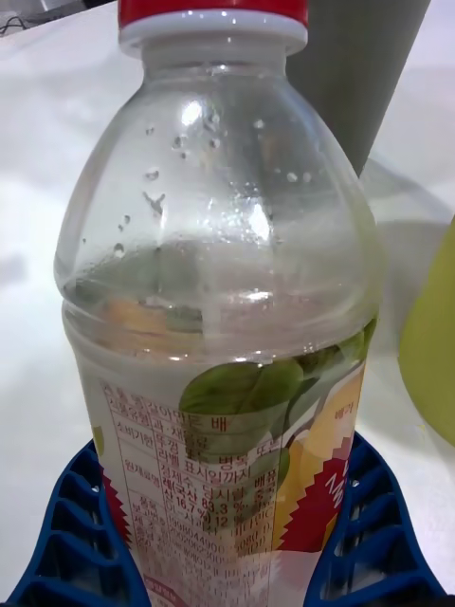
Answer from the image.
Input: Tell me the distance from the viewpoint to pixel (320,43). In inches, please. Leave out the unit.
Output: 9.3
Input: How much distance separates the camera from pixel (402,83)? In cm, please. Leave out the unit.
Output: 49.7
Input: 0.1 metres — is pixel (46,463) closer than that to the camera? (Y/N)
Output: N
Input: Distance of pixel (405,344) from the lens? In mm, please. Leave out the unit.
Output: 297
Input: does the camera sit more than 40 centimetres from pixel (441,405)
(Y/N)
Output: N
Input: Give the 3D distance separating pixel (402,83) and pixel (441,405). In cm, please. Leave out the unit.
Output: 45.0
